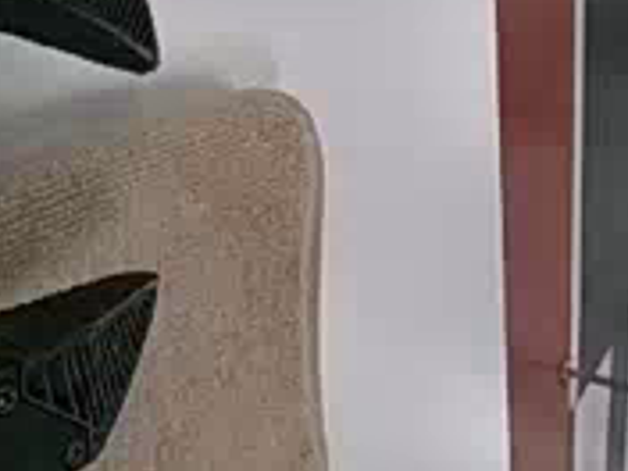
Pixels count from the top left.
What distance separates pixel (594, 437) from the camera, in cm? 396.4 cm.
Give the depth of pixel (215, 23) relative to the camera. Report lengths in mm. 295 mm.
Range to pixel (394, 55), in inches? 14.8 in.
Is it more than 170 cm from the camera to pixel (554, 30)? Yes.
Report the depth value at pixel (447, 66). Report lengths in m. 0.414 m.
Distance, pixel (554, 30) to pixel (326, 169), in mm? 2675 mm.
